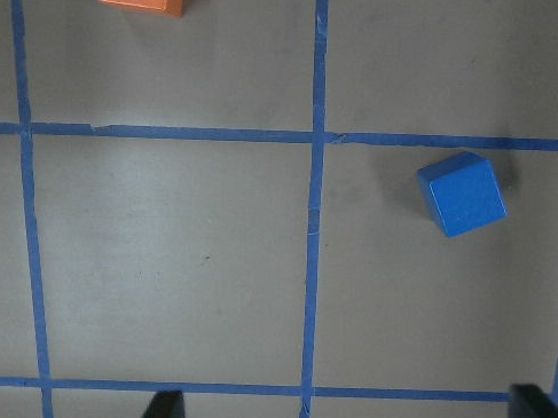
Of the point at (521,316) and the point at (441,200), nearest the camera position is the point at (441,200).
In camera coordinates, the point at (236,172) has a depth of 45.6 cm.
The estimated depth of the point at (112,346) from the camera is 49.9 cm.
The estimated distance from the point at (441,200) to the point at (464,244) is 7.9 cm.
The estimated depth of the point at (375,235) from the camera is 46.3 cm.
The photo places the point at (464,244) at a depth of 46.2 cm.
